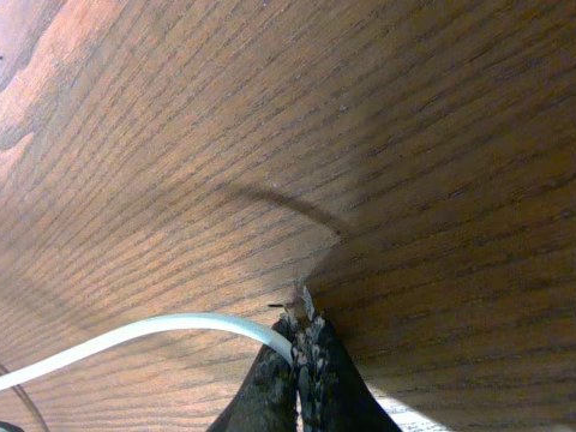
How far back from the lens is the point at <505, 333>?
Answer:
7.3 cm.
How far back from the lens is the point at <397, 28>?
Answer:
7.0 cm.
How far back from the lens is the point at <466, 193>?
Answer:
7.1 cm.
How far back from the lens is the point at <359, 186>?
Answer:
8.2 cm.
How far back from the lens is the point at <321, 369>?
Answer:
7.3 cm.
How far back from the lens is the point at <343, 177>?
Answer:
8.4 cm.
